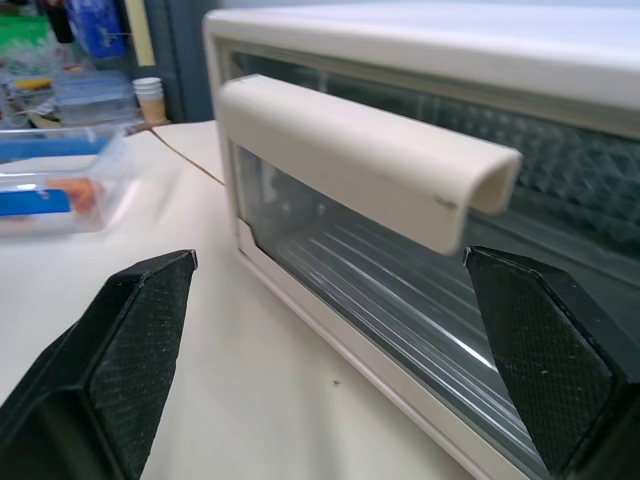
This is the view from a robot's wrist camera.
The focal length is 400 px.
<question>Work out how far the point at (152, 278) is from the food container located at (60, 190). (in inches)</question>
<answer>approx. 13.4 inches</answer>
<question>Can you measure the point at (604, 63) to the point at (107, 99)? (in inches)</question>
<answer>approx. 41.1 inches</answer>
